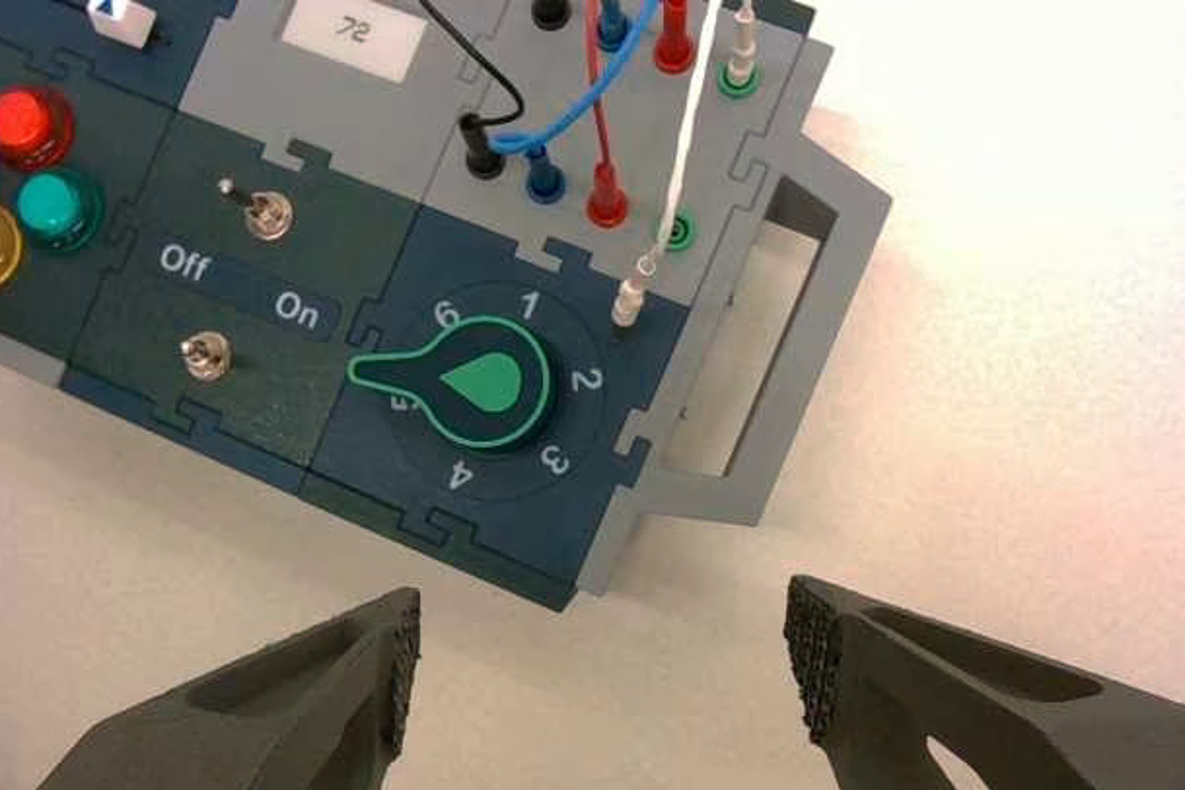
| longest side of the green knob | 6.4 cm |
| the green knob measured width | 3.6 cm |
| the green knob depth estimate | 26.1 cm |
